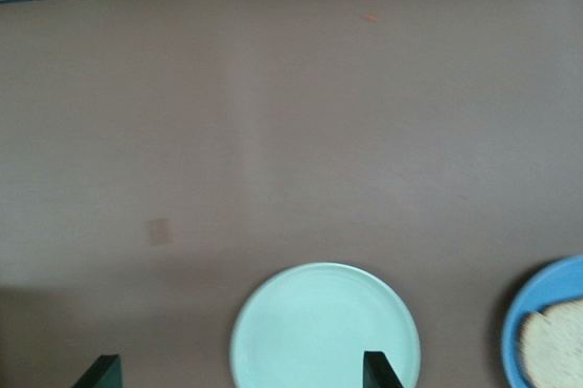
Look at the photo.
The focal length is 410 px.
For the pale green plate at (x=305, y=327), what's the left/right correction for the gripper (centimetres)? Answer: 4.9 centimetres to the right
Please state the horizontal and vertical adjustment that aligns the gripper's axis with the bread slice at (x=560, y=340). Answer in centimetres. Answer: 32.2 centimetres to the right; 10.3 centimetres down
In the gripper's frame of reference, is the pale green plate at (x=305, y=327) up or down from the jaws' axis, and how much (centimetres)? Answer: 9.6 centimetres down
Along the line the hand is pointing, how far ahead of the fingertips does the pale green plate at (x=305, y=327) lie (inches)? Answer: 11.1 inches
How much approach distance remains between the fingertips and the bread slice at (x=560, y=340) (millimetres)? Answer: 263 millimetres
